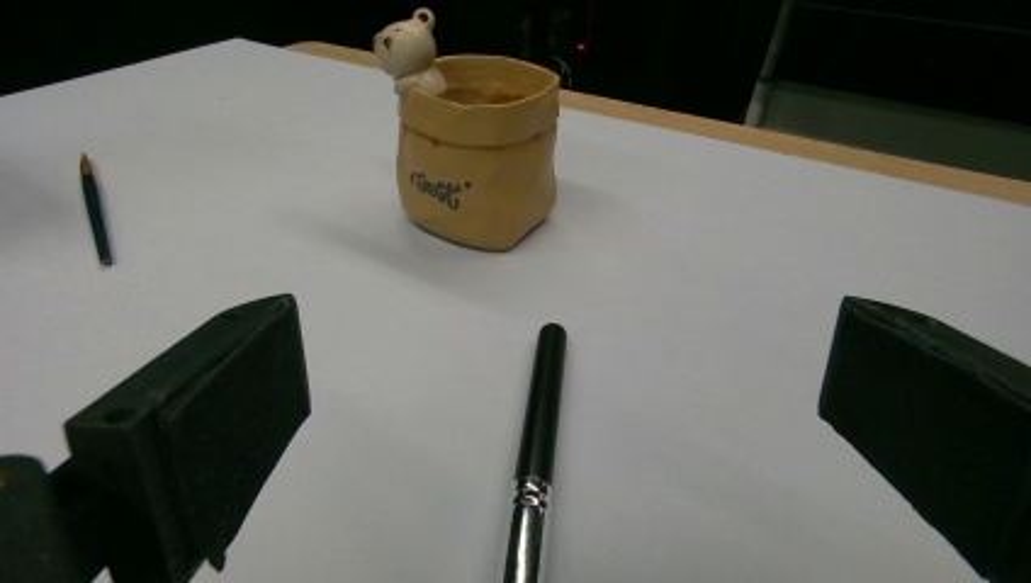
> What depth does the camera see the tan pot at?
239 mm.
> 200 mm: is the tan pot wider than that? (Y/N)
N.
> closer one? the black brush at (543, 421) / the gold-ferrule brush at (96, 212)
The black brush.
